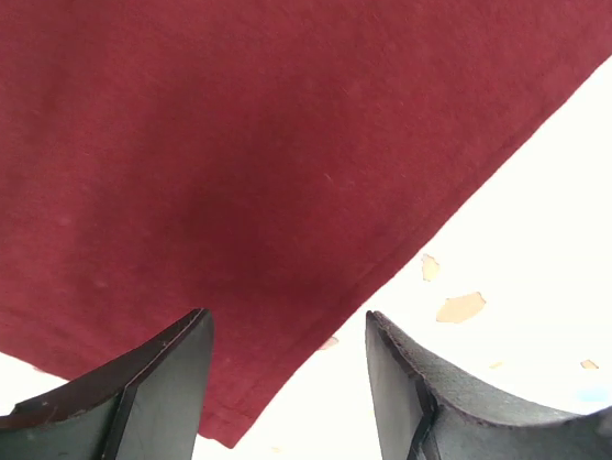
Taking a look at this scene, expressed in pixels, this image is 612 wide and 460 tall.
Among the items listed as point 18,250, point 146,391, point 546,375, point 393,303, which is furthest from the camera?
point 546,375

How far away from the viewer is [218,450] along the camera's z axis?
7.89 inches

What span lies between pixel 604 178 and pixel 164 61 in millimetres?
151

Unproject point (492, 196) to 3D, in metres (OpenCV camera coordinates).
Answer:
(0.065, -0.012, 0.149)

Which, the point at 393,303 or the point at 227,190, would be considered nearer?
the point at 227,190

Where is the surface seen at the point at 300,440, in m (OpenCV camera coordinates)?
(-0.003, 0.101, 0.202)

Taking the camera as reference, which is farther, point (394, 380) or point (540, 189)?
point (540, 189)

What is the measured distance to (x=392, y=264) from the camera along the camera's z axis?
6.23 inches

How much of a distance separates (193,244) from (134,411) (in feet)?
0.246

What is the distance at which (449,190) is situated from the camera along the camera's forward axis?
14.7 centimetres

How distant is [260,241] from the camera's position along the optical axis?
0.149m

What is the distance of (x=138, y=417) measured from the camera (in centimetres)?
8.1

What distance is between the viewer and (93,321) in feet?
0.527

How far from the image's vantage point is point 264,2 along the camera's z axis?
4.58 inches

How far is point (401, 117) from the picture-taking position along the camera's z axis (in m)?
0.133

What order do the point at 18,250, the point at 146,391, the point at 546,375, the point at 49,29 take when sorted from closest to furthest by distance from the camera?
the point at 146,391 → the point at 49,29 → the point at 18,250 → the point at 546,375

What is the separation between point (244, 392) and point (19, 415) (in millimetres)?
128

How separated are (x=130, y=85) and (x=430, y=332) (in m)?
0.142

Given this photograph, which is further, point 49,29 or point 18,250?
point 18,250

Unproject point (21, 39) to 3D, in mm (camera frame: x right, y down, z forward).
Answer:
(-75, -50, 115)

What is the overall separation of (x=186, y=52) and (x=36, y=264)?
89 mm

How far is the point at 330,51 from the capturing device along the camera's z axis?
0.123 m

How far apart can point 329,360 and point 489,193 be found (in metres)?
0.092
